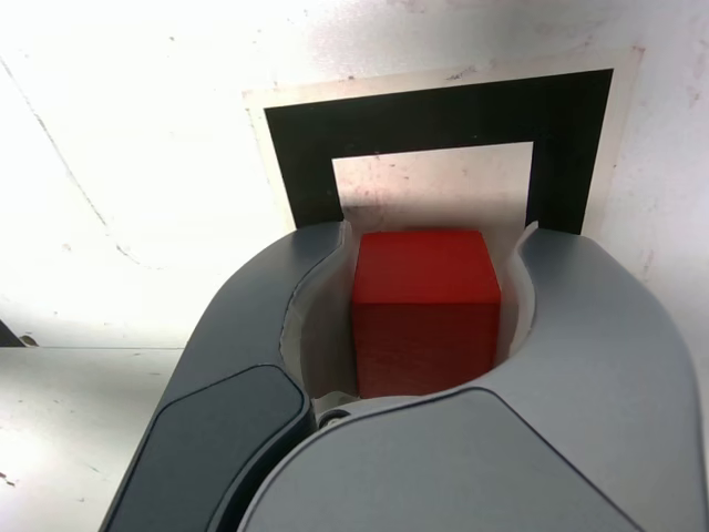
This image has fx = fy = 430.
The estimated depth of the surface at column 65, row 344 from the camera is 22.4cm.
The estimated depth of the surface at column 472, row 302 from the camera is 11.2cm.
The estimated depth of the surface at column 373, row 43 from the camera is 11.6cm.
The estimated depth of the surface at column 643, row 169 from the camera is 12.7cm.
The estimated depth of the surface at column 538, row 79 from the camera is 11.6cm.
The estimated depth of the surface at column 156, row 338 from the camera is 21.1cm.
